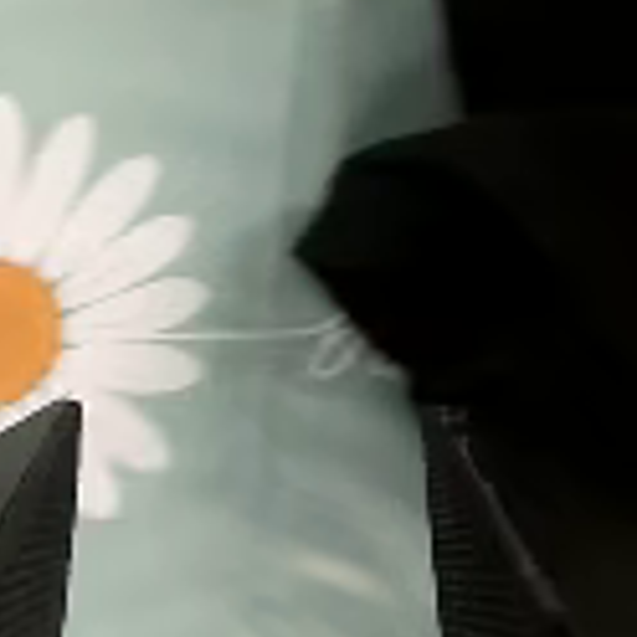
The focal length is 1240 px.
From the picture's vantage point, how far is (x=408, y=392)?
378 mm

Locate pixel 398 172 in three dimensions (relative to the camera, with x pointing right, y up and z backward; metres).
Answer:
(0.022, 0.040, -0.338)

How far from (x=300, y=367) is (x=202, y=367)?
0.031m

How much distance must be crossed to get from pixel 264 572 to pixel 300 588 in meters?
0.014

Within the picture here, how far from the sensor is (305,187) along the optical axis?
0.352m

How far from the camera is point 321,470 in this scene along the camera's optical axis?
36.6 cm

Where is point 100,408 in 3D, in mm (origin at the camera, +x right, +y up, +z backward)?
(-58, -24, -328)

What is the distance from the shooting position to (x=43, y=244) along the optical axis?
0.316 meters

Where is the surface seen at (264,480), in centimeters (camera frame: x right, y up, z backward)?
(-1.6, -4.6, -35.7)

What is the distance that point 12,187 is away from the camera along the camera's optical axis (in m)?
0.310

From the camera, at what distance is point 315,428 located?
36.4 centimetres

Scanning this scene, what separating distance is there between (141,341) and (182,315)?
0.045 ft

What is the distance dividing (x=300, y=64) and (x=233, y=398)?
0.316 feet

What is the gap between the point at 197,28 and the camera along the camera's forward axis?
1.083 feet

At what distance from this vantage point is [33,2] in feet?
1.007

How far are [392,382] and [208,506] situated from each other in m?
0.068

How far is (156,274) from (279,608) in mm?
107

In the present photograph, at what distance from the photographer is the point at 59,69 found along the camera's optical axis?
312 millimetres
